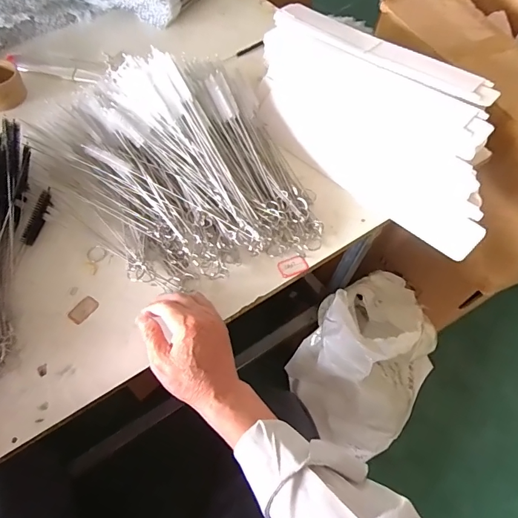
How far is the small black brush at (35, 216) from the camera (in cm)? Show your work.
Edge pixels: (50, 189), (24, 245)
Physical size across the view ≈ 8.8 cm
Size in the image = √((50 - 24)² + (245 - 189)²) = 62 px
Focal length ≈ 410 px
Depth = focal length · physical size / size in the image = 410 · 8.8 / 62 = 58.2 cm
